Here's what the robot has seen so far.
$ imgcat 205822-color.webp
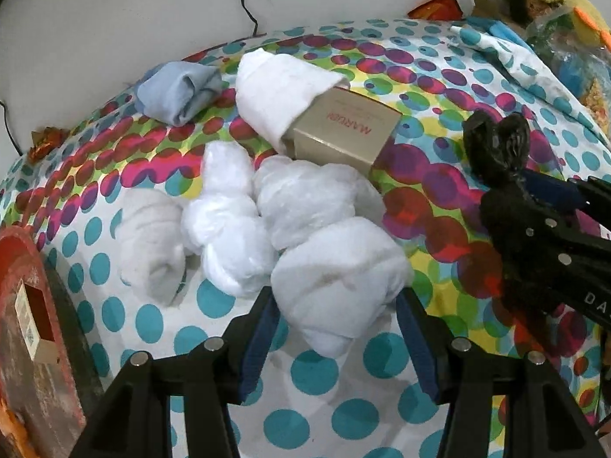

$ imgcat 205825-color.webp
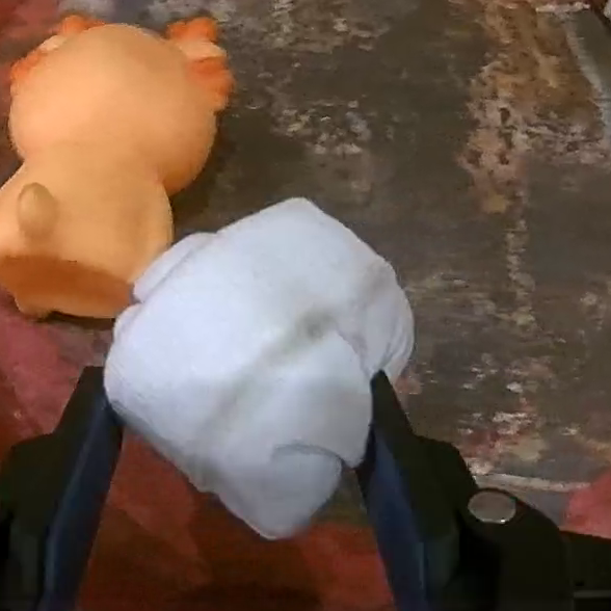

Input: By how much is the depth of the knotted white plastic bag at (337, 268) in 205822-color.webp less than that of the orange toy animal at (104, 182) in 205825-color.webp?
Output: 3.9 cm
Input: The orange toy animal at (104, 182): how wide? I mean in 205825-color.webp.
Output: 4.5 cm
